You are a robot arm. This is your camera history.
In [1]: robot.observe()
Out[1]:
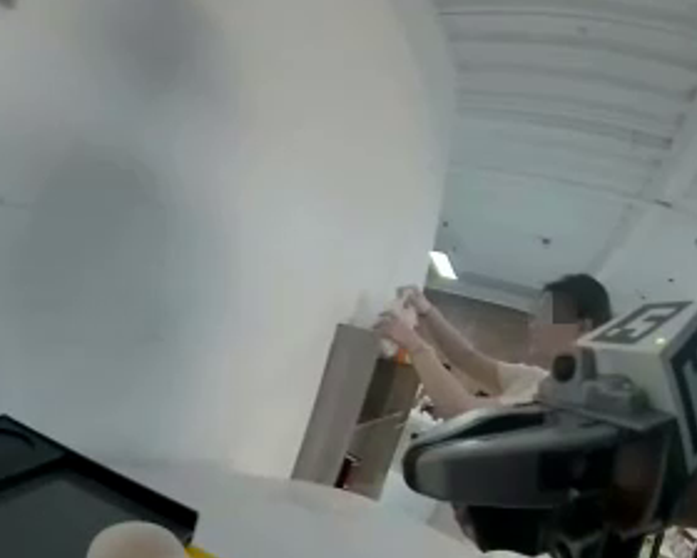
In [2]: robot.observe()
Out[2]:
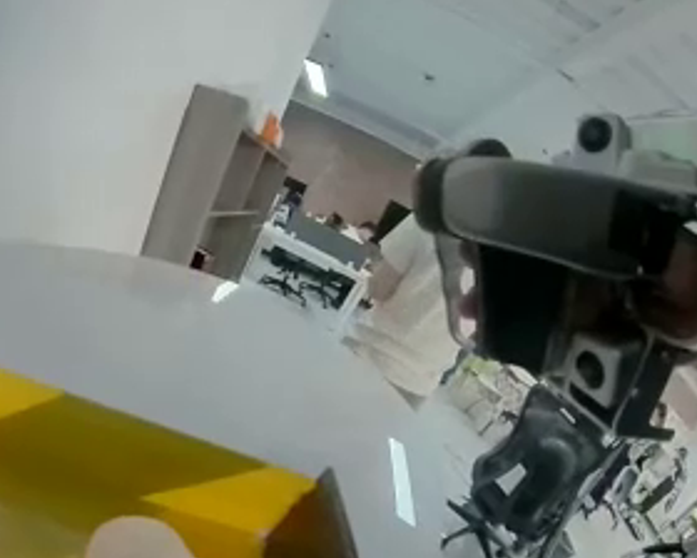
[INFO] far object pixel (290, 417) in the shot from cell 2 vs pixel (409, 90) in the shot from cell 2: Pixel (409, 90) in the shot from cell 2
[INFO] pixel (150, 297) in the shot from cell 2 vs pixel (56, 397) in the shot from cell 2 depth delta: 0.2 m
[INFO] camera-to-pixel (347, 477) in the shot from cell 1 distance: 1.1 m
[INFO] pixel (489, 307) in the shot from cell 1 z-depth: 5.9 m
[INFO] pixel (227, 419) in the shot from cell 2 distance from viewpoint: 0.2 m
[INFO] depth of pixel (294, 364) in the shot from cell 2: 0.4 m
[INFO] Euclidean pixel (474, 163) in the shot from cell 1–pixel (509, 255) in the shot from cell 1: 1.7 m
